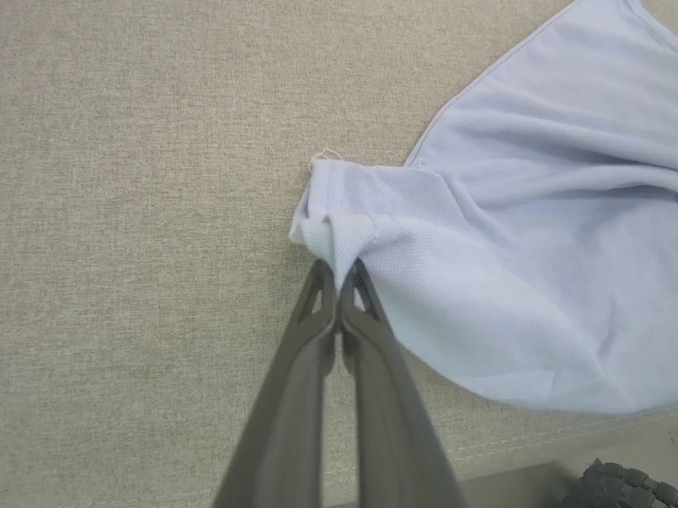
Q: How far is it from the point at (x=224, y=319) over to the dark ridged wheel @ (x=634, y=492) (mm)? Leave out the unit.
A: 567
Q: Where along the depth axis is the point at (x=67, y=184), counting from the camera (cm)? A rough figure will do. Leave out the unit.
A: 16
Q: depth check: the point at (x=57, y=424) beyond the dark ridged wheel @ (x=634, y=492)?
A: nope
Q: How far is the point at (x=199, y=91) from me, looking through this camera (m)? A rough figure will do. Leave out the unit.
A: 0.19
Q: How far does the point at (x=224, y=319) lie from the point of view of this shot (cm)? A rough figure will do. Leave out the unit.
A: 17
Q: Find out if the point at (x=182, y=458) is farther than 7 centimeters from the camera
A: yep
